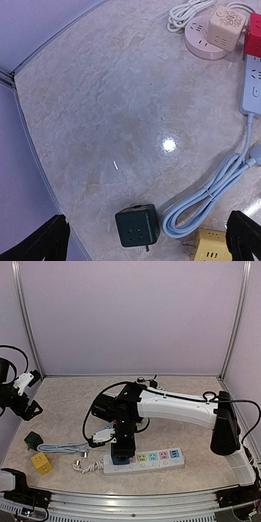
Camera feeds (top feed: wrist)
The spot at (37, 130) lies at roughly 16.5 inches from the camera.
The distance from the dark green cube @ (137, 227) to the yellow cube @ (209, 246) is 4.3 inches.
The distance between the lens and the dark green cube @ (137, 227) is 10.2 inches.
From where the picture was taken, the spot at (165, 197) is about 12.3 inches away.
